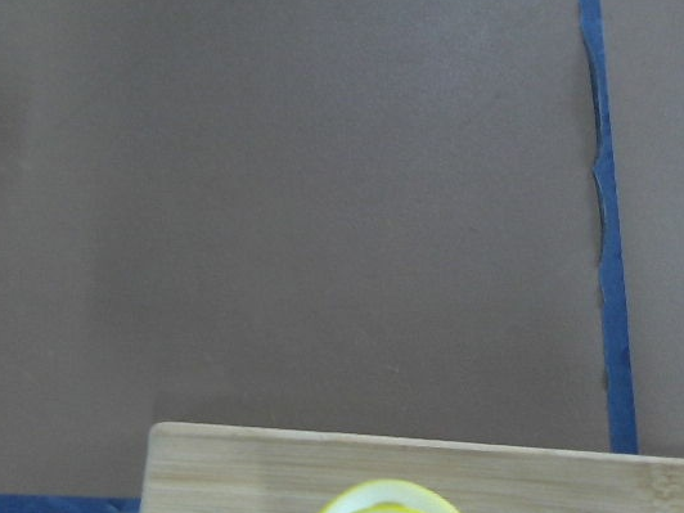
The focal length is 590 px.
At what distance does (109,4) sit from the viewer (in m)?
0.29

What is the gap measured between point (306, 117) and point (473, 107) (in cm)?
7.4

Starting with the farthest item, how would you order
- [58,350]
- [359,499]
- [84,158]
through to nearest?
[84,158]
[58,350]
[359,499]

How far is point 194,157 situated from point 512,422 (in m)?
0.17

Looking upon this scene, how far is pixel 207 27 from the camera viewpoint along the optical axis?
28.0 cm

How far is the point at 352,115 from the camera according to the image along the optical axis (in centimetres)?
26.6

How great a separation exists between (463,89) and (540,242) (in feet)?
0.25

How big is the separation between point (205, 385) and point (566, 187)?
0.17 m

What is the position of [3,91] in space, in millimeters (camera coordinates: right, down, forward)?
(-157, -76, 276)

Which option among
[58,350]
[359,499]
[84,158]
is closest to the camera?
[359,499]

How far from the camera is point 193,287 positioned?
0.817 feet

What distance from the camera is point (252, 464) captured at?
213 mm

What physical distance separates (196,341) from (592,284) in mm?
164

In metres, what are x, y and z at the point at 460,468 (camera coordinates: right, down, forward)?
(0.042, 0.075, 0.210)

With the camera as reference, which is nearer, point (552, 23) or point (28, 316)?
point (28, 316)

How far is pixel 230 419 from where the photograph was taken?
0.769 feet

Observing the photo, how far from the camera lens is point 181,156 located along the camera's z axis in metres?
0.26

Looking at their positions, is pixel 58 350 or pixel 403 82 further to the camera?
pixel 403 82

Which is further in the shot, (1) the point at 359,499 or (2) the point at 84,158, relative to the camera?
(2) the point at 84,158

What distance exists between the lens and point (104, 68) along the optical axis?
0.28 m

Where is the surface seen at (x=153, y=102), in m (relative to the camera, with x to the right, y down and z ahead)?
(-0.086, -0.070, 0.272)

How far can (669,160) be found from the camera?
0.839ft
